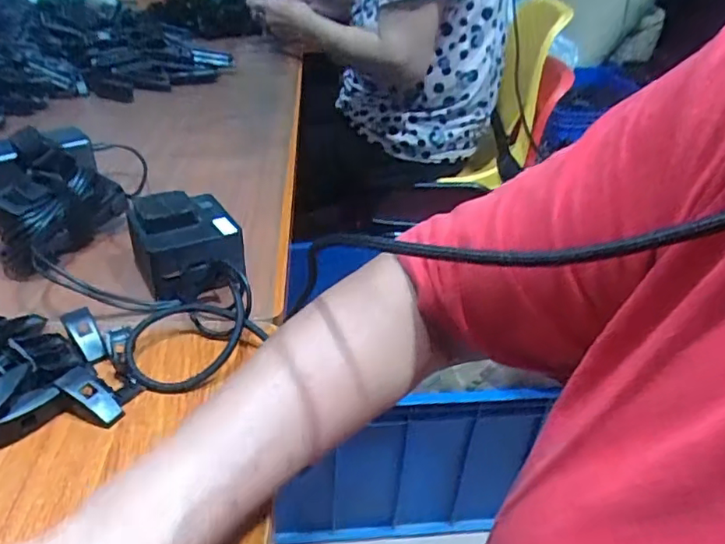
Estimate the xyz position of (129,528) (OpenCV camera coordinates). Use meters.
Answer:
(-0.084, 0.093, 0.206)

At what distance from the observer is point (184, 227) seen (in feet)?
1.407

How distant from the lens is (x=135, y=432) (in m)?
0.325

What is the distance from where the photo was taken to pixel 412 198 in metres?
1.137

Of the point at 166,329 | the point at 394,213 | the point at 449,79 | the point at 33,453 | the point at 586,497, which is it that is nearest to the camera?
the point at 586,497

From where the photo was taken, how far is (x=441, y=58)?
1.013m

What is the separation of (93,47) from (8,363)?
2.462ft

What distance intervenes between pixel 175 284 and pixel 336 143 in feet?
2.415

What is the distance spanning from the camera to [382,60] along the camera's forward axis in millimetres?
990

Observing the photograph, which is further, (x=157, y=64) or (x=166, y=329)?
(x=157, y=64)

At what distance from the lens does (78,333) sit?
0.374 metres

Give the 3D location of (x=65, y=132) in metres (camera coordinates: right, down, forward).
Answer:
(-0.293, -0.137, 0.560)

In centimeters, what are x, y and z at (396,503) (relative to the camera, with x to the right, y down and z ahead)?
(5.2, 36.1, 91.0)

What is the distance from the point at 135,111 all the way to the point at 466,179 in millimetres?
610

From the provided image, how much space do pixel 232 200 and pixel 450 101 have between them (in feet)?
1.865

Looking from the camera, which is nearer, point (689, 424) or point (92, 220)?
point (689, 424)

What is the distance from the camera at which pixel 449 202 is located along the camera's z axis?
3.741 ft

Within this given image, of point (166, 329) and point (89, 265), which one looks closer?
point (166, 329)

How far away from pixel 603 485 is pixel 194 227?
32.4 centimetres

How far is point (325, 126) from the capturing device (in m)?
1.139

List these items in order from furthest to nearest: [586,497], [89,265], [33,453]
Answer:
[89,265], [33,453], [586,497]

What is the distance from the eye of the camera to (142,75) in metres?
0.889

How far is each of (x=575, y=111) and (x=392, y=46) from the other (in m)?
1.509
